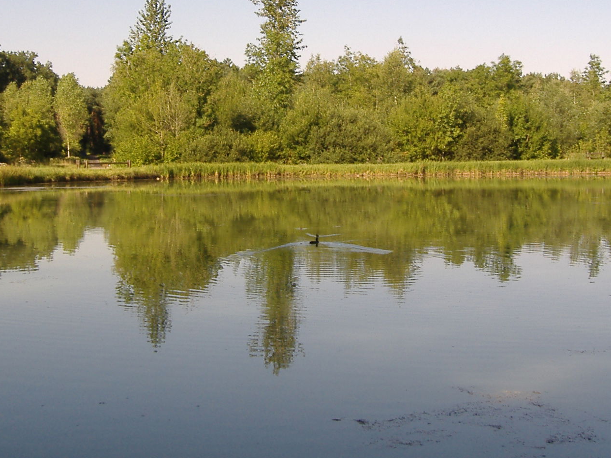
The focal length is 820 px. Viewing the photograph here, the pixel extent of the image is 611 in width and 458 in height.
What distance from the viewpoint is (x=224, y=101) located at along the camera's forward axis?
203ft

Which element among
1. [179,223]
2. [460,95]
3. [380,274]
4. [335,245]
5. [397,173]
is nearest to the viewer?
[380,274]

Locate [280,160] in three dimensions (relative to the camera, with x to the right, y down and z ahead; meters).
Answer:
(-1.94, -5.27, 61.98)

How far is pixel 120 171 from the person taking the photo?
55060 millimetres

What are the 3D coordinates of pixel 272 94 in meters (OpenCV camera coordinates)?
(-2.91, -11.78, 71.14)

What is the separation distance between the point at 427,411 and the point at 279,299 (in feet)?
17.6

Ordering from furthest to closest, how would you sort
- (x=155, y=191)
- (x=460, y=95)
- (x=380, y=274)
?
(x=460, y=95)
(x=155, y=191)
(x=380, y=274)

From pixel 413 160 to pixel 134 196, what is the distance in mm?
33560

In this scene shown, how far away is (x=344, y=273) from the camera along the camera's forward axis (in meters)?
14.6

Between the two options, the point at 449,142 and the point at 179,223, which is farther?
the point at 449,142

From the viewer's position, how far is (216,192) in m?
41.8

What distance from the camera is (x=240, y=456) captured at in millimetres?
6187

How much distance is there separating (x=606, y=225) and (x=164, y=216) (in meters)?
13.8

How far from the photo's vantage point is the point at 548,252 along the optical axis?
17069 mm

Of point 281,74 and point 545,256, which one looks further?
point 281,74

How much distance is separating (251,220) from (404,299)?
43.8ft

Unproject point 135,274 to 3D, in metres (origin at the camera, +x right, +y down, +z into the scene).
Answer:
(-3.11, 0.82, 14.99)

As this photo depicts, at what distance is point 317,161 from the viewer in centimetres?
6360

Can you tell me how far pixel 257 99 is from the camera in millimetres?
66684

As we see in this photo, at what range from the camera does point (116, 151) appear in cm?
6356

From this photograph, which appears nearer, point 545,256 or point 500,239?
point 545,256

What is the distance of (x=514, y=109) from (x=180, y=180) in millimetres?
31746

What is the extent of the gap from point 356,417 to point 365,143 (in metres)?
58.5
